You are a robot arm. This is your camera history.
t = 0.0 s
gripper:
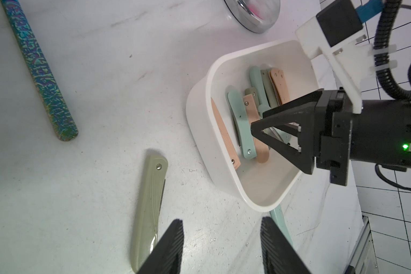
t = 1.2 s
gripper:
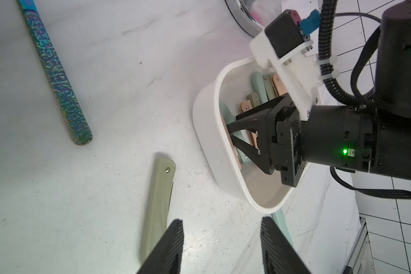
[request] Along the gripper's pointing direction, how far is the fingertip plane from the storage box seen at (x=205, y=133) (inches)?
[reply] That'd be 4.2 inches.
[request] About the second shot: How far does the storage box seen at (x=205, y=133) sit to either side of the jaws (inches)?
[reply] Roughly 0.4 inches left.
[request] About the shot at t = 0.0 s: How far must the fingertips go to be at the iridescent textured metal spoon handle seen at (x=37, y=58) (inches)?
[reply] That's about 6.8 inches.
